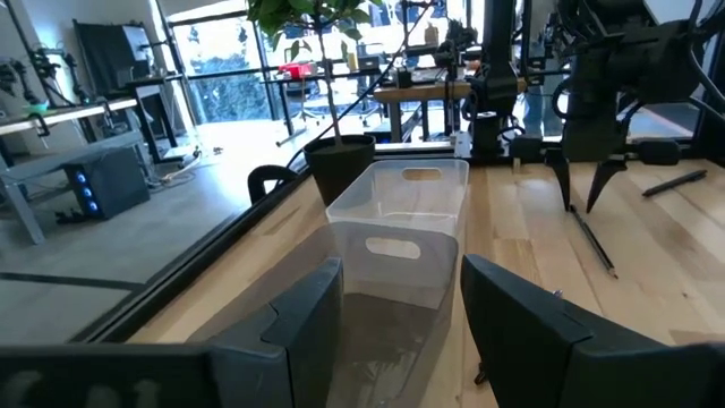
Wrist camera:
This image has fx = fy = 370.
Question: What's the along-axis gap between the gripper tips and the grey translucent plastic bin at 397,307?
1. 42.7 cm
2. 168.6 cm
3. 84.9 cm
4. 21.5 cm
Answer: 4

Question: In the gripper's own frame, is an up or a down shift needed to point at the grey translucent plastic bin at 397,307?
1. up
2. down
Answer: 2

